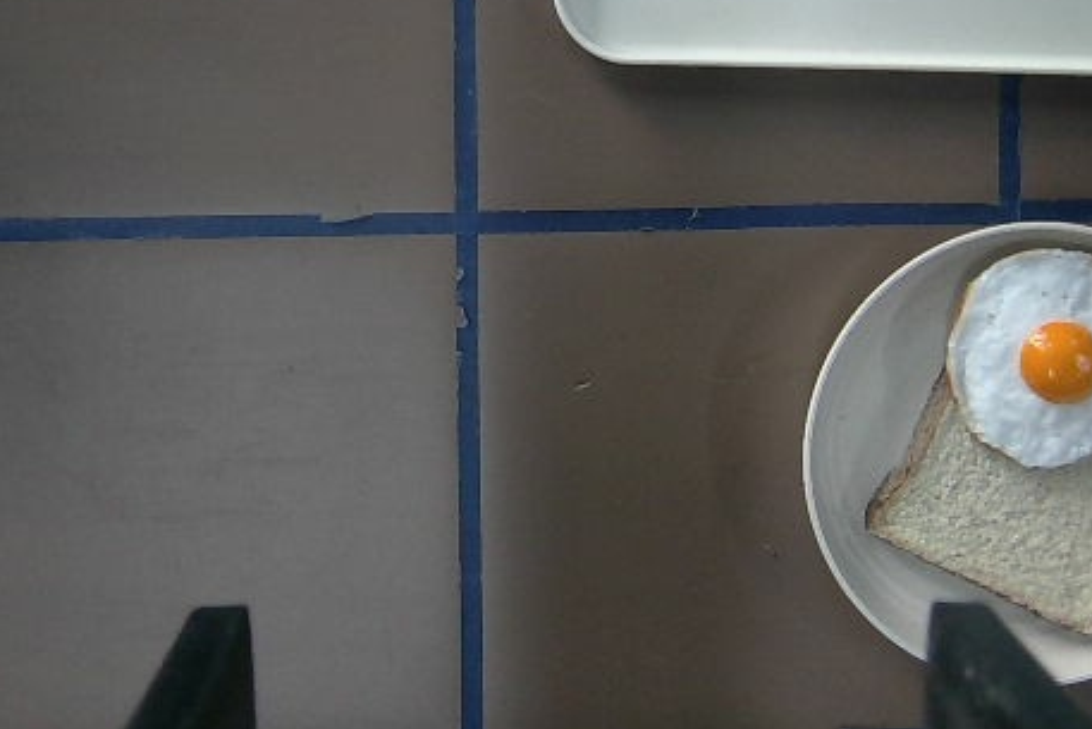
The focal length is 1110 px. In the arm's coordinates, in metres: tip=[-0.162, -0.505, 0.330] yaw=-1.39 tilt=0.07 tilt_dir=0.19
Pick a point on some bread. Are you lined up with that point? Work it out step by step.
Bread: pixel (1038, 536)
Going straight down, the gripper lands at: (523, 337)
Gap right in the picture ≈ 0.223 m
Gap up in the picture ≈ -0.087 m
Picture right, in the arm's axes = (cos(yaw), sin(yaw)) = (cos(-1.39), sin(-1.39)) = (0.180, -0.984)
Picture up, in the arm's axes = (-sin(yaw), cos(yaw)) = (0.984, 0.180)
Move = gap right × picture right + gap up × picture up = 0.223 × (0.180, -0.984) + (-0.087) × (0.984, 0.180) = (-0.045, -0.235) m
Goal = tip + move = (-0.162, -0.505) + (-0.045, -0.235) = (-0.207, -0.740) m
Length of the move = √((-0.045)² + (-0.235)²) = 0.239 m
Lined up (within 0.02 m)? 0.239 ≥ 0.02, so no
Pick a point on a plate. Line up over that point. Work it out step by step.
Plate: pixel (882, 364)
Going straight down, the gripper lands at: (523, 337)
Gap right in the picture ≈ 0.159 m
Gap up in the picture ≈ -0.013 m
Picture right, in the arm's axes = (cos(yaw), sin(yaw)) = (cos(-1.39), sin(-1.39)) = (0.180, -0.984)
Picture up, in the arm's axes = (-sin(yaw), cos(yaw)) = (0.984, 0.180)
Move = gap right × picture right + gap up × picture up = 0.159 × (0.180, -0.984) + (-0.013) × (0.984, 0.180) = (0.016, -0.159) m
Goal = tip + move = (-0.162, -0.505) + (0.016, -0.159) = (-0.146, -0.664) m
Length of the move = √(0.016² + (-0.159)²) = 0.160 m
Lined up before the move (within 0.02 m)? 0.160 ≥ 0.02, so no
